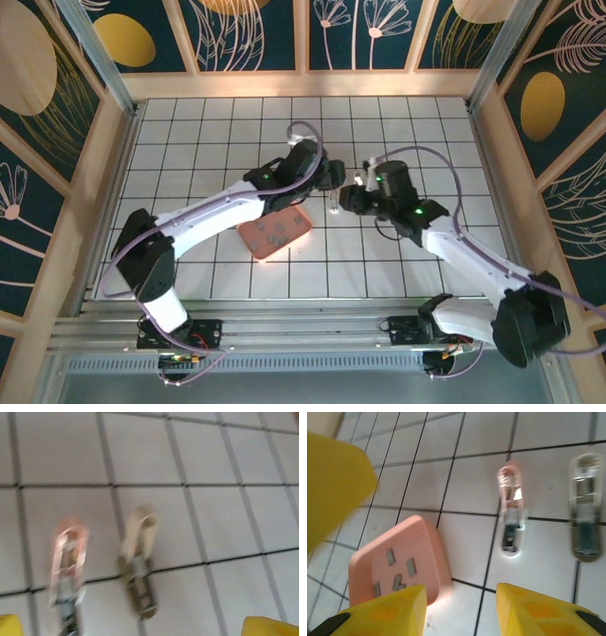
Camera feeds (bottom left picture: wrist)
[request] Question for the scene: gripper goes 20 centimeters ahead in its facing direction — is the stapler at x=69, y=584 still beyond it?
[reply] no
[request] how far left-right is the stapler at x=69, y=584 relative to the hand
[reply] I'd say 0.051 meters to the left.
